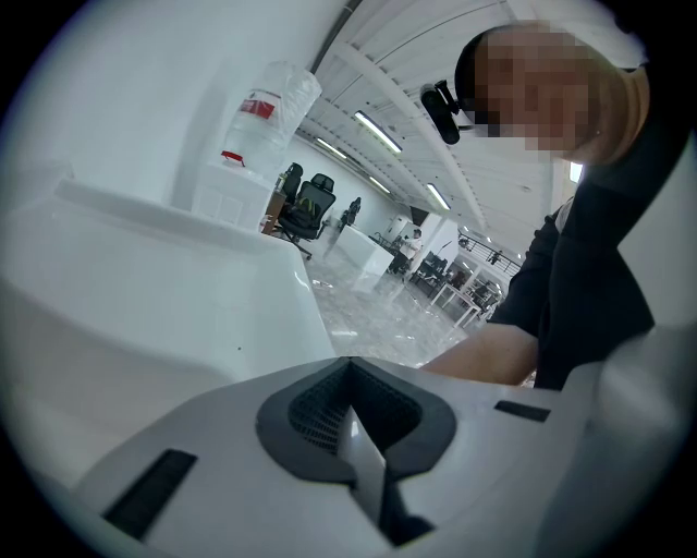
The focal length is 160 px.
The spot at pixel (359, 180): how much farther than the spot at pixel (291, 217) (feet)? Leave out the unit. 9.6
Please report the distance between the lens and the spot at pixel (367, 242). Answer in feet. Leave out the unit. 12.1
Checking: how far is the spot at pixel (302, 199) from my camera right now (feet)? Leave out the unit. 7.0
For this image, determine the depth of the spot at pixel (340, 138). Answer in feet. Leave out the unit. 14.7
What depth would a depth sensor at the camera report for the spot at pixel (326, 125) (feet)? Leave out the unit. 13.1
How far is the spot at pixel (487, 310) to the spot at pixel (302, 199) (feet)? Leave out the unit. 18.9
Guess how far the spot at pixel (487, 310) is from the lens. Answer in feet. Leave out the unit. 13.9
